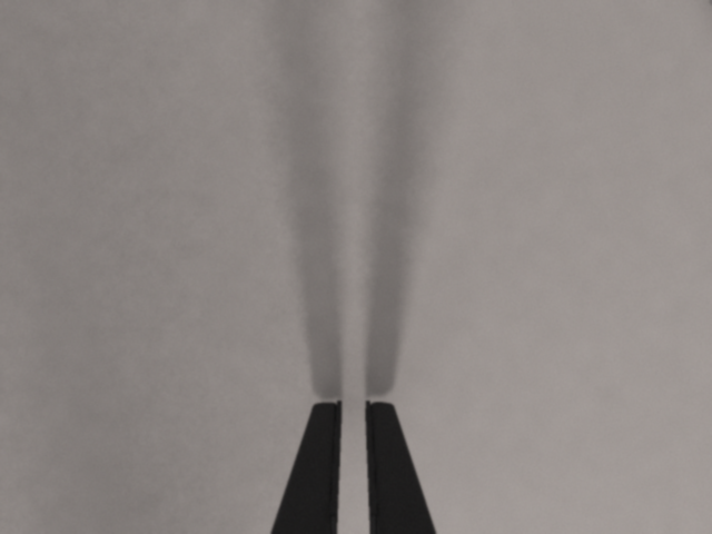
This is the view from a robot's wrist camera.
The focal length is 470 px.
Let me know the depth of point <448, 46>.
4.0 in.

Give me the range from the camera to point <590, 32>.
4.1 in.

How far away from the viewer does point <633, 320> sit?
4.8 in.

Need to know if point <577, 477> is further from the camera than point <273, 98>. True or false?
True.

